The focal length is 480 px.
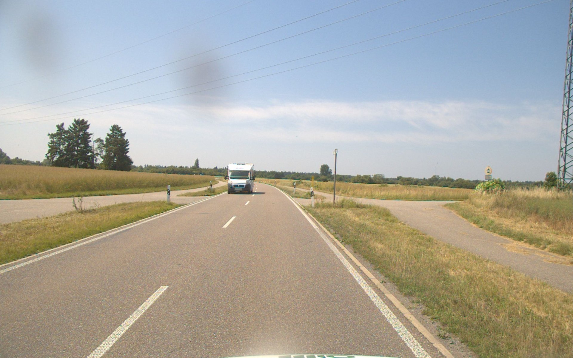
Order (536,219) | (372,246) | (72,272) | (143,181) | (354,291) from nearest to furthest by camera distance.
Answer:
(354,291) → (72,272) → (372,246) → (536,219) → (143,181)

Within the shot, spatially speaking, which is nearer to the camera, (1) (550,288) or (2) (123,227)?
(1) (550,288)

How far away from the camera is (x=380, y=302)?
236 inches

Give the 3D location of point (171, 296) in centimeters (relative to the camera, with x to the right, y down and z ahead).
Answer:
(-153, 145, 612)

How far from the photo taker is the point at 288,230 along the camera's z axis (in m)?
14.0

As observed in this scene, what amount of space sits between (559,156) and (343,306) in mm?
41994

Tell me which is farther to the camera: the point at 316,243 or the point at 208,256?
the point at 316,243

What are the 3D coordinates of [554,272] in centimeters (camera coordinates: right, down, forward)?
(488, 171, 893)

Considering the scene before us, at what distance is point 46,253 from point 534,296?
8.65 meters

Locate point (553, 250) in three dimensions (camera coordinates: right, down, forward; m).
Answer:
(6.65, 1.80, 12.25)

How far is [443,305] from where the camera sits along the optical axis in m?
5.90

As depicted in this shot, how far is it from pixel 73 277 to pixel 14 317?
2.18 meters

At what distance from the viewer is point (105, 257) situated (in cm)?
895

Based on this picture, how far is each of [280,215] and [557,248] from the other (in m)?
9.98

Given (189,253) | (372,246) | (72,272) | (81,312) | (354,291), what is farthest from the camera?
(372,246)

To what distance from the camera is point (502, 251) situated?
1150cm

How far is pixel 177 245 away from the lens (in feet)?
35.0

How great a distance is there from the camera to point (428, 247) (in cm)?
1133

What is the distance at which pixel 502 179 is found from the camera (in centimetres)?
3627

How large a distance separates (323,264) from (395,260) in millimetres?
1414

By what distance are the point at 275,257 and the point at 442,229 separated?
8.90 m

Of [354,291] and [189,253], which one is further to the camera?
[189,253]

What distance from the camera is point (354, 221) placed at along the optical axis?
17332mm
